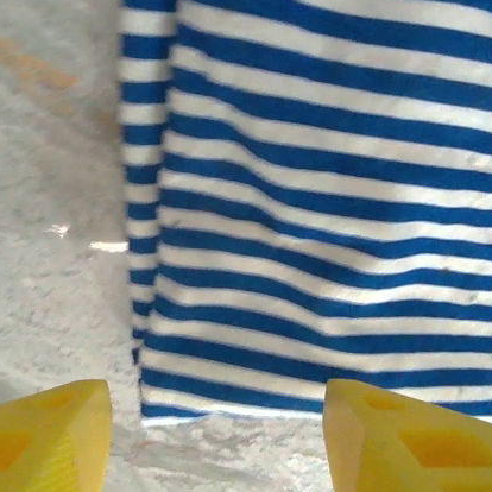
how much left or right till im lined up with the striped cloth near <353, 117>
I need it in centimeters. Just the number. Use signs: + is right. 2.9
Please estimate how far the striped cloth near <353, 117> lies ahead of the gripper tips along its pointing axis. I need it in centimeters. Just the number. 3.1
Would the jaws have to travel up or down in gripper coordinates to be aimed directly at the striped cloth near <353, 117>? up
